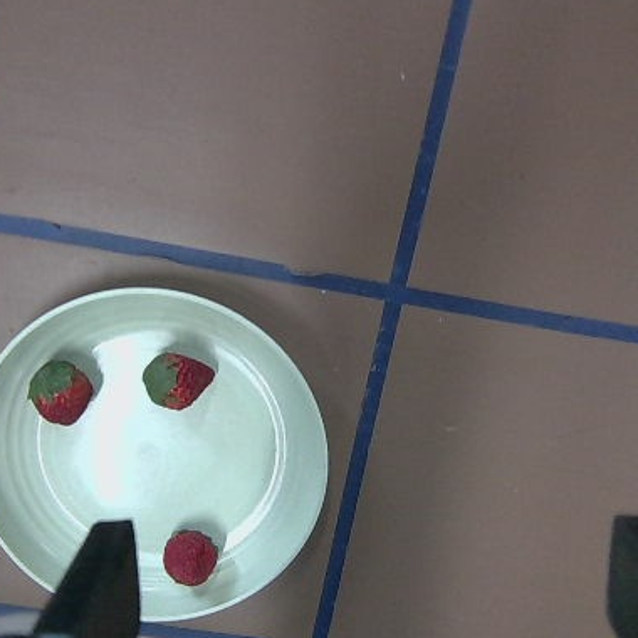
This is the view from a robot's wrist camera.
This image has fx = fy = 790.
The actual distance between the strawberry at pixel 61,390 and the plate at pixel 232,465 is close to 4.2 in.
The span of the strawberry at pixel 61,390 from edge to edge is 1.3 in.
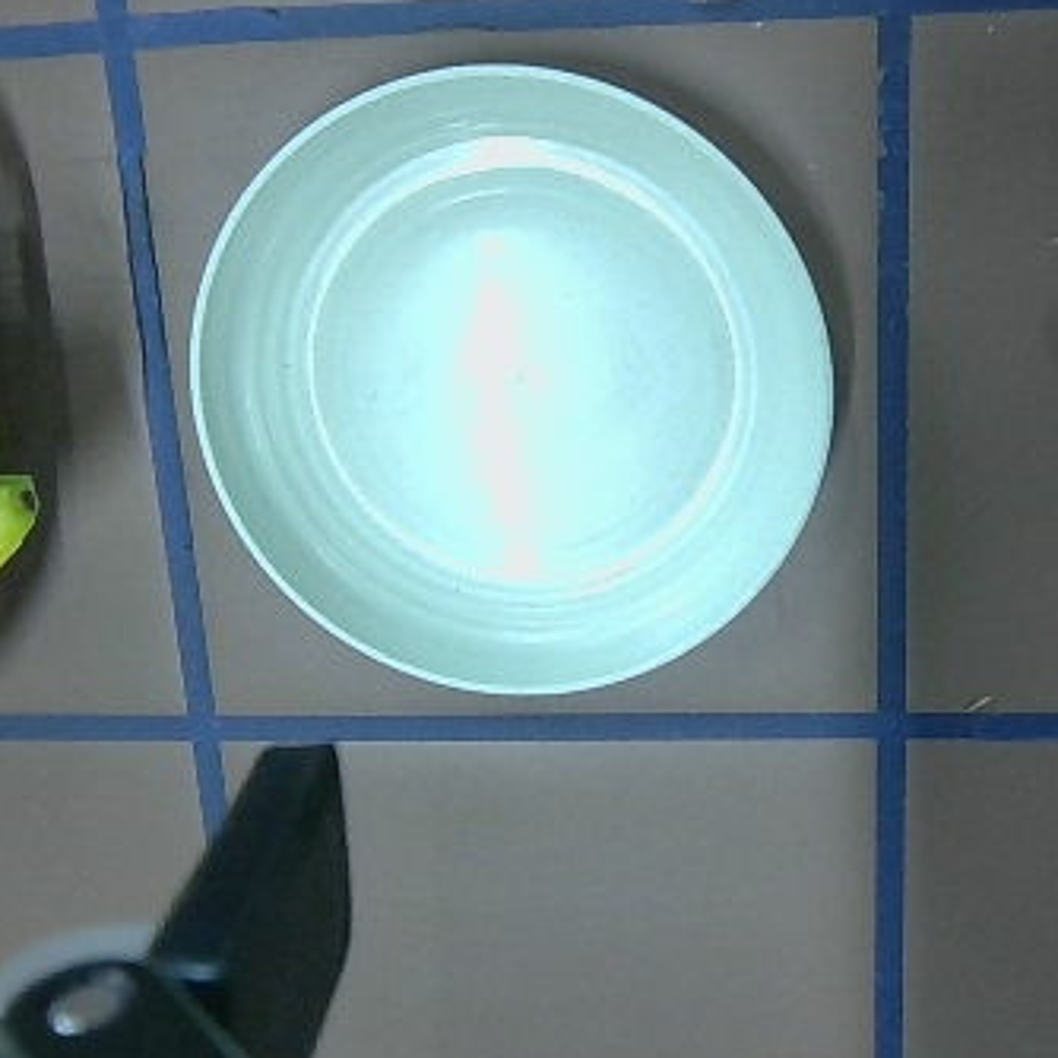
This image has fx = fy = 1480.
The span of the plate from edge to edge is 7.7 in.
